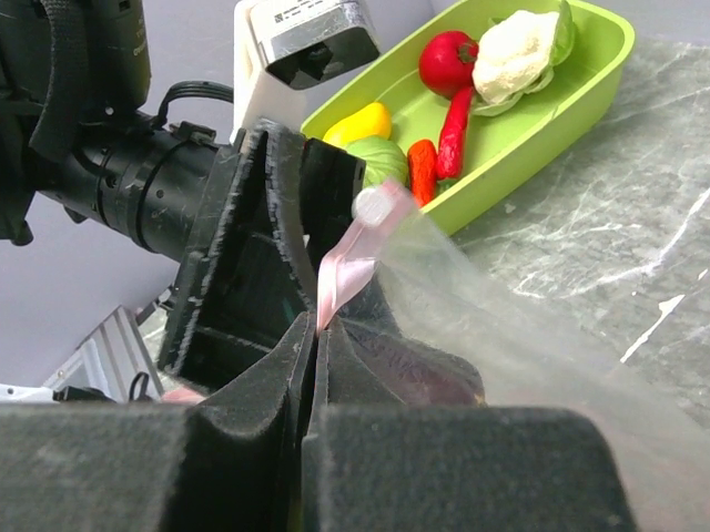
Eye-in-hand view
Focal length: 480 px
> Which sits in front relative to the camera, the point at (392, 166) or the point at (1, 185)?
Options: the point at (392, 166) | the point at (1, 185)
the point at (1, 185)
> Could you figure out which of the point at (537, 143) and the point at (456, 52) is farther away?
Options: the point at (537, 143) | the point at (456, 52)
the point at (456, 52)
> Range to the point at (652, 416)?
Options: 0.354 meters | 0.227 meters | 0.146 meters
0.354 meters
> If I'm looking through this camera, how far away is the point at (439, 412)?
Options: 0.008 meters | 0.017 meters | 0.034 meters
0.034 meters
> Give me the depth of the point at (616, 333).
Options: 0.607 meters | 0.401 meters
0.401 meters
